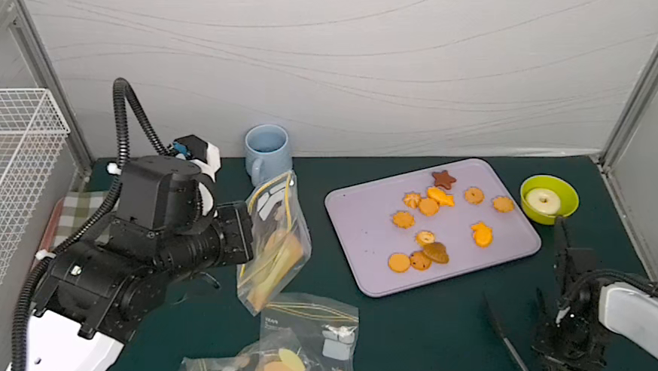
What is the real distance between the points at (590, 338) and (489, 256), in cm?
34.0
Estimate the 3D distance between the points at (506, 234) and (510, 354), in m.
0.263
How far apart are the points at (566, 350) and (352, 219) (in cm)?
47.6
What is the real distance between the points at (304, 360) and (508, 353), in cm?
34.8
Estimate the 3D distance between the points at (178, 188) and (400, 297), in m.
0.590
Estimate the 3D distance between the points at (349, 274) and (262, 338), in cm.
23.0
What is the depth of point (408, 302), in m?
1.001
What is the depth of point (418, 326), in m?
0.974
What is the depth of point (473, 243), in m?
1.093
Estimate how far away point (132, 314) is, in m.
0.448
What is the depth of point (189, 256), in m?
0.538
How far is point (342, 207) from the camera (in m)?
1.140
